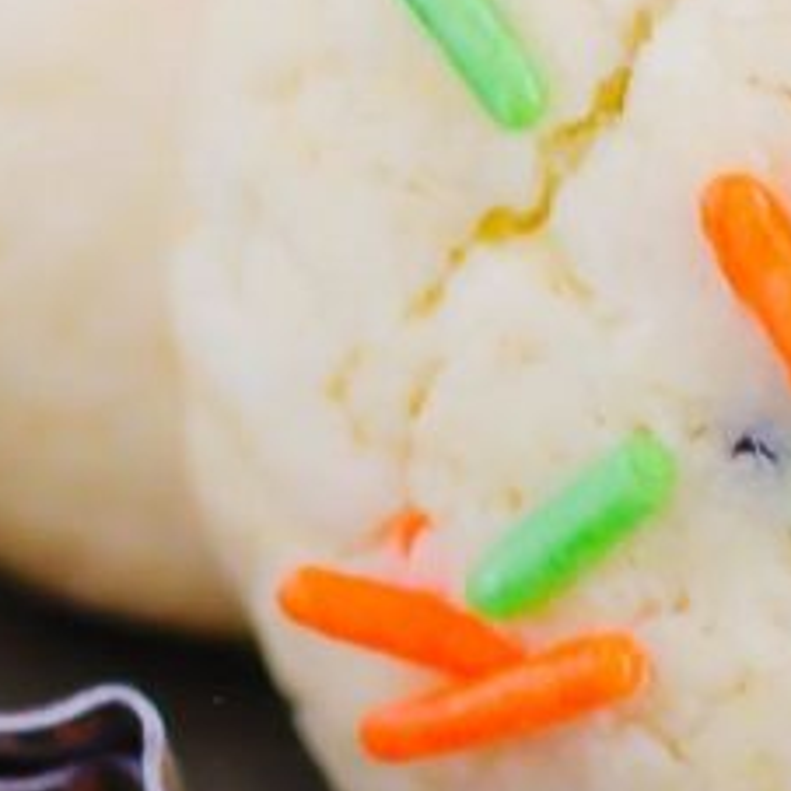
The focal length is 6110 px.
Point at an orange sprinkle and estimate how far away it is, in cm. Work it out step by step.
Pixel: (509, 701)
Edge pixels: (362, 747), (649, 656)
Apparent size = √((649 − 362)² + (747 − 656)²) = 301 px
True size ≈ 1.1 cm
Depth = focal length × true size ÷ apparent size = 6110 × 1.1 ÷ 301 = 22.3 cm
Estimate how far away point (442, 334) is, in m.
0.22
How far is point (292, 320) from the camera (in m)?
0.22
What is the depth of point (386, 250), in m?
0.22
